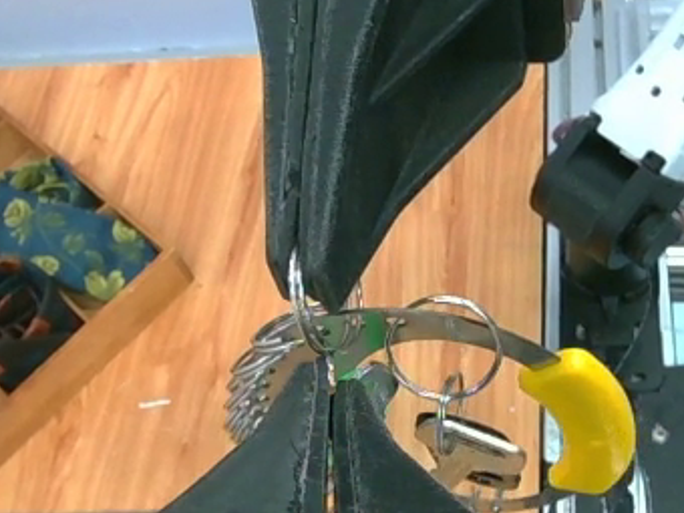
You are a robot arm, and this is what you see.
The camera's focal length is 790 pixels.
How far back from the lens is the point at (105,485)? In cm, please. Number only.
58.5

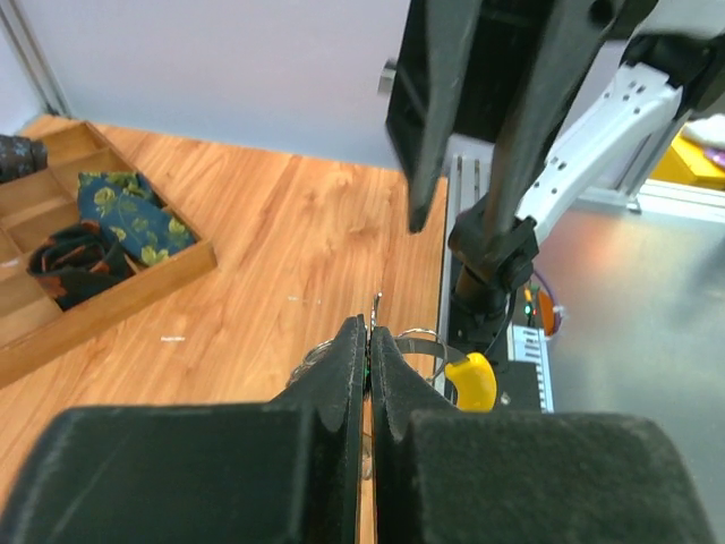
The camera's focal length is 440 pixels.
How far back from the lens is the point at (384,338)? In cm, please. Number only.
12.3

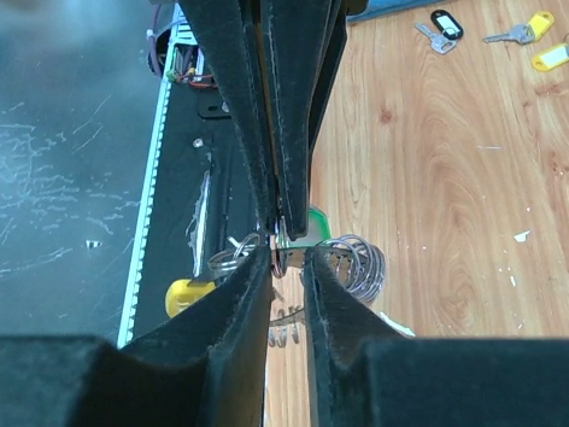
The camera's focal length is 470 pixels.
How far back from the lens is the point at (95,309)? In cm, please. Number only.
43.5

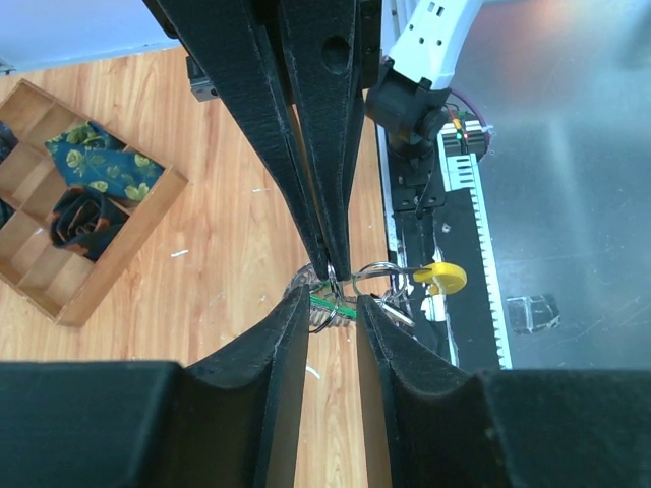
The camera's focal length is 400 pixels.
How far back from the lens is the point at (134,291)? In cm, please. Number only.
56.5

